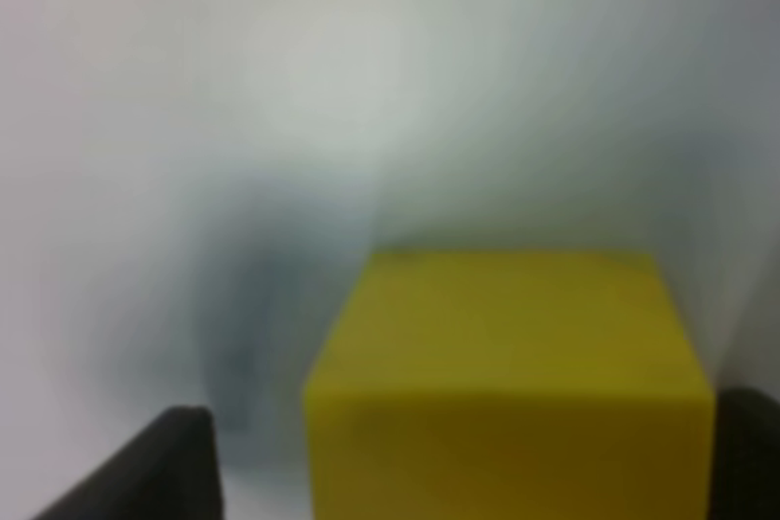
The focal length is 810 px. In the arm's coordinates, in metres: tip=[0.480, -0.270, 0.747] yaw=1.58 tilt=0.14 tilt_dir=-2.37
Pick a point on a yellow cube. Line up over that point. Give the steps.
Yellow cube: at (506, 395)
Where the gripper would land: (454, 445)
Gap right in the picture ≈ 0.007 m
Gap up in the picture ≈ 0.022 m
Picture right, in the arm's axes = (cos(yaw), sin(yaw)) = (cos(1.58), sin(1.58)) = (-0.009, 1.000)
Picture up, in the arm's axes = (-sin(yaw), cos(yaw)) = (-1.000, -0.009)
Move = gap right × picture right + gap up × picture up = 0.007 × (-0.009, 1.000) + 0.022 × (-1.000, -0.009) = (-0.022, 0.007) m
Target = tip + move = (0.480, -0.270) + (-0.022, 0.007) = (0.458, -0.263) m
Length of the move = √((-0.022)² + 0.007²) = 0.023 m
Lined up already (within 0.02 m)? 0.023 ≥ 0.02, so no
